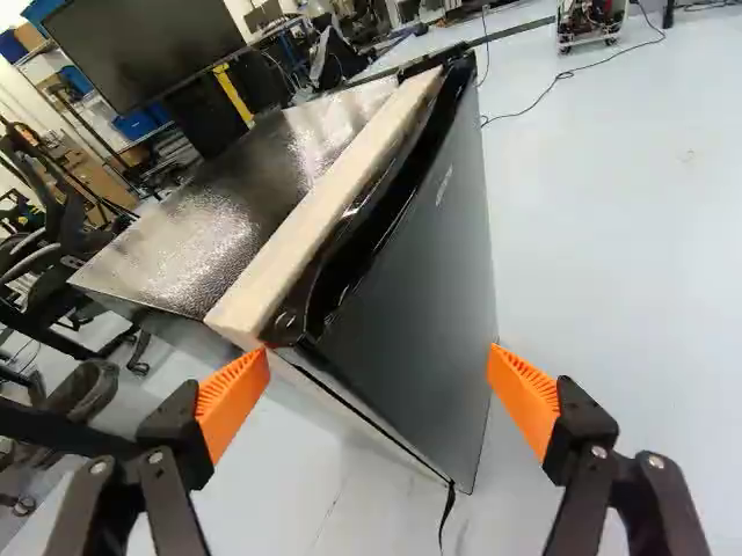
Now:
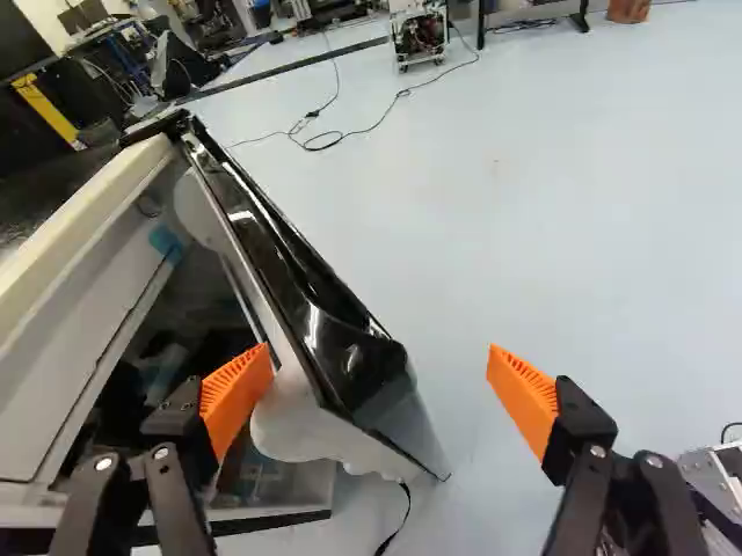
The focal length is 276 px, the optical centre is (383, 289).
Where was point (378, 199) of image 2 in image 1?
[527, 185]
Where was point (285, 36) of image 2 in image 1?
[431, 27]
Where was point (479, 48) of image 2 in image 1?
[665, 26]
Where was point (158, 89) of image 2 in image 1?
[314, 81]
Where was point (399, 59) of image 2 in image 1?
[562, 40]
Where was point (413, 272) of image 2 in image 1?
[567, 265]
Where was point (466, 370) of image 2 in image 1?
[634, 383]
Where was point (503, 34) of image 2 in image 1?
[699, 11]
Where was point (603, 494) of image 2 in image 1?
on the gripper
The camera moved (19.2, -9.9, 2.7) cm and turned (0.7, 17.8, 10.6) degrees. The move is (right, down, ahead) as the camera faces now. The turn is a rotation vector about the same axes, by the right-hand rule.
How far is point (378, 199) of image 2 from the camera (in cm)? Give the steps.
Match in image 1: (527, 185)
Lens distortion: small
With the camera's turn undone = (527, 185) rotated by (-0.7, -17.8, -10.6) degrees = (412, 183)
Disparity in x = 412 - 378 = 34 px
Pixels from centre = 412 - 383 = 29 px
Depth = (focal length · move right - pixels from centre · move ahead) / disparity = (276 · 19.2 - 29 · 2.7) / 34 = (5299.2 - 78.3) / 34 = 5220.9 / 34 = 153.6 cm
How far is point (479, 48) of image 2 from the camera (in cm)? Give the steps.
Match in image 1: (665, 26)
Lens distortion: too large to triangulate
Estimated depth ≈ 248.8 cm
